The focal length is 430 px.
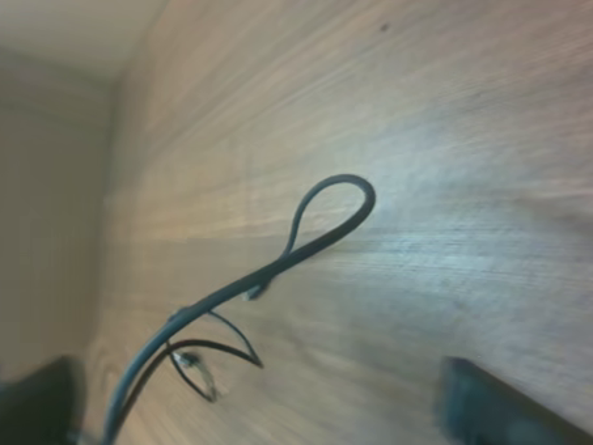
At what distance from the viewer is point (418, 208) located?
22.7 cm

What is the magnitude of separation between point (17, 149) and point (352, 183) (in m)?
0.83

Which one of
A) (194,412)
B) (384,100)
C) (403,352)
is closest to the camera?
(403,352)

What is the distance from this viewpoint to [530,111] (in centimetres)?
18.5

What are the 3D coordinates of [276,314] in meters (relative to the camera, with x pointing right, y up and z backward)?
(-0.015, -0.070, -0.320)

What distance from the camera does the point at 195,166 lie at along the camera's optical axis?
0.48 meters

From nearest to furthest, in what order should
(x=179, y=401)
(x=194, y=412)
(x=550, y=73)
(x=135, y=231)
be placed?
1. (x=550, y=73)
2. (x=194, y=412)
3. (x=179, y=401)
4. (x=135, y=231)

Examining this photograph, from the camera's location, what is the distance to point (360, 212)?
25.6 centimetres

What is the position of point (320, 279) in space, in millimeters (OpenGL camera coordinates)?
(15, -38, -283)

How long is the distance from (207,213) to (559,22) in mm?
338

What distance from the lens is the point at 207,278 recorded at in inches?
16.71

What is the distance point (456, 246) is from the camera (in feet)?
0.68

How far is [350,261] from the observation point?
0.865 feet

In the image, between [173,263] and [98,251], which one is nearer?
[173,263]

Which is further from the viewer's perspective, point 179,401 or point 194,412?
point 179,401

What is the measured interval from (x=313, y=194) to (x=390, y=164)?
0.07m

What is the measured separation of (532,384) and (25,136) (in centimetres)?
95.9

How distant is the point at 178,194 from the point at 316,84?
0.27 m

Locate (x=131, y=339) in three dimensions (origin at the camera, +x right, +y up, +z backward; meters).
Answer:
(-0.248, -0.176, -0.621)

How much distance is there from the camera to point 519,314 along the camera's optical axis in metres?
0.18

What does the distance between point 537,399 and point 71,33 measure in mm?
878

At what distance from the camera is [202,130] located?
1.576 ft

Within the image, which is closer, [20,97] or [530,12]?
[530,12]
